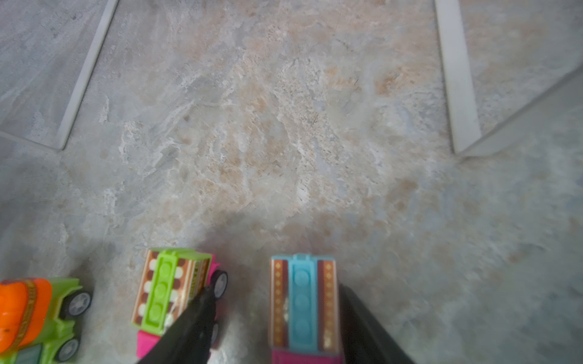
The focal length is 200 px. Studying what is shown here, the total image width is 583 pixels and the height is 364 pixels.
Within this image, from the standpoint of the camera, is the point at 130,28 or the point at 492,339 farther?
the point at 130,28

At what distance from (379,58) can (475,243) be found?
0.11 m

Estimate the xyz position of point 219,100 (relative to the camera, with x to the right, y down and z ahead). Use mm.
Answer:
(-40, -55, 147)

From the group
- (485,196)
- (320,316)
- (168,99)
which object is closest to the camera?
(320,316)

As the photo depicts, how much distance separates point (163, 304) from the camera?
8.2 cm

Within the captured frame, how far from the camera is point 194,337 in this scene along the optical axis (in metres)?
0.07

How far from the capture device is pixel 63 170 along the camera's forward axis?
163mm

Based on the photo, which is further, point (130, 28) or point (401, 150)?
point (130, 28)

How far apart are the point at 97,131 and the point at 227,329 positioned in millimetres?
173

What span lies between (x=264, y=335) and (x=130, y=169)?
137 millimetres

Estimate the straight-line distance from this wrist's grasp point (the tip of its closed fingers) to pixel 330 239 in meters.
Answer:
0.04

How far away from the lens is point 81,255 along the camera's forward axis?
13.8 cm

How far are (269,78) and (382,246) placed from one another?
121 mm

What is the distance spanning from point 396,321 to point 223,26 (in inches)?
8.50

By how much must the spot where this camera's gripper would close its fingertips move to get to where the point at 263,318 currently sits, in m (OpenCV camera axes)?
(-0.005, 0.015, 0.010)

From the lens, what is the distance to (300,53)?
0.14 m

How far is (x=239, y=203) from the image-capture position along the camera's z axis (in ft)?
0.41

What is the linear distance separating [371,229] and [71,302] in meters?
0.17

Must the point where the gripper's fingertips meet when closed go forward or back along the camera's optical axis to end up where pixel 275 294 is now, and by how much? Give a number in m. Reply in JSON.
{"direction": "back", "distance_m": 0.020}

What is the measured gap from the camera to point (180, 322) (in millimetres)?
71

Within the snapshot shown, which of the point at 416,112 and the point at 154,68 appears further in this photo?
the point at 154,68

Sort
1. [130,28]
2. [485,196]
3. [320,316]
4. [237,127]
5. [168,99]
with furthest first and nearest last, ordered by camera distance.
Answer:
[130,28], [168,99], [237,127], [485,196], [320,316]

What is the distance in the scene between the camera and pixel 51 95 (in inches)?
7.56

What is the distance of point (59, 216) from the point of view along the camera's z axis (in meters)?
0.15

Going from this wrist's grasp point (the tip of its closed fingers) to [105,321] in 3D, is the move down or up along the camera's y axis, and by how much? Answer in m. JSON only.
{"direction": "down", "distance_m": 0.029}

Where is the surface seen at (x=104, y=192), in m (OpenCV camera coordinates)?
(-0.124, 0.007, 0.148)

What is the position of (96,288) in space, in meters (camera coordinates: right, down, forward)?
(-0.113, 0.063, 0.130)
